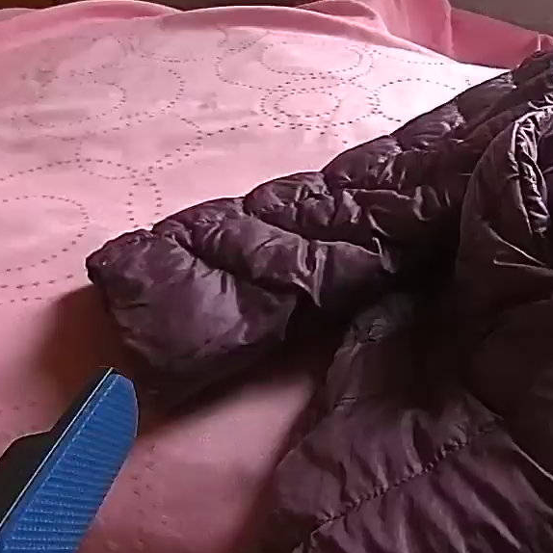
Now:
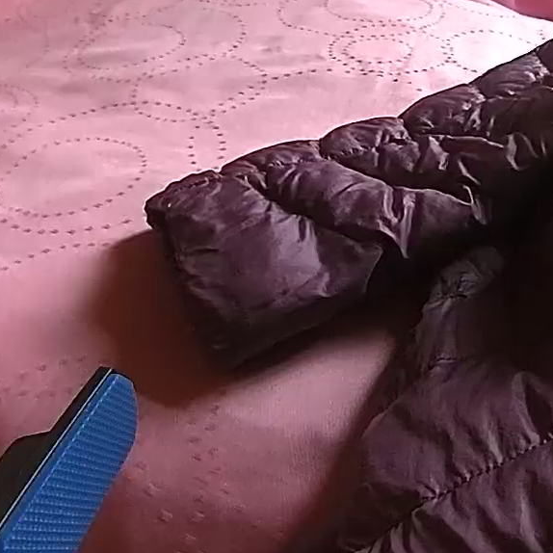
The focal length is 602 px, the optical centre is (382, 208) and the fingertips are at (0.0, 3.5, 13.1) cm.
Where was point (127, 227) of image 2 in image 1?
[70, 282]
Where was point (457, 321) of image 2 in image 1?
[363, 363]
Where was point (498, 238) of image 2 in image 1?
[410, 284]
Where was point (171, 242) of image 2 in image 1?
[108, 297]
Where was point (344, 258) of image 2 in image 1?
[262, 309]
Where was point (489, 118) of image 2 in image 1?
[401, 170]
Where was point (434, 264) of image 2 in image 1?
[351, 310]
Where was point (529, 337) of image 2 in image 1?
[428, 376]
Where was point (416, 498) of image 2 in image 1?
[314, 521]
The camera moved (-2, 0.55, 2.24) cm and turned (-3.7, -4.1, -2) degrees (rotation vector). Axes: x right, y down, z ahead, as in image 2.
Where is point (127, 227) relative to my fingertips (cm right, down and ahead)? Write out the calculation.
Same point in image 1: (70, 282)
Lens distortion: too large to triangulate
Depth ≈ 30.1 cm
Right of the camera ≈ -13.6 cm
Down from the camera ≈ 1.0 cm
Offset = (right, down, depth) - fingertips = (-13.6, 1.0, 30.1) - (0.0, 3.5, 13.1) = (-13.6, -2.5, 17.0) cm
Would closing now pinch that exact spot? no
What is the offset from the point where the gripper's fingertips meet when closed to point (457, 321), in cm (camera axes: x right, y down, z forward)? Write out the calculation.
Same point in image 1: (363, 363)
Lens distortion: small
With the camera's turn undone = (363, 363) rotated by (3.7, 4.1, 2) degrees = (401, 322)
Parallax in x = 401 - 457 = -56 px
Pixels from centre = 401 - 382 = 19 px
Depth = (focal length × move right - pixels from centre × move ahead) / parallax = (602 × (-2) - 19 × 2.24) / (-56) = (-1204 - 42.56) / (-56) = -1246.56 / (-56) = 22.3 cm
Right of the camera = (x - centre x) × depth / focal length = (457 - 382) × 22.3 / 602 = 2.8 cm
Down from the camera = (y - centre y) × depth / focal length = (321 - 208) × 22.3 / 602 = 4.2 cm
Offset = (right, down, depth) - fingertips = (2.8, 4.2, 22.3) - (0.0, 3.5, 13.1) = (2.8, 0.7, 9.2) cm
Would closing now pinch that exact spot? no
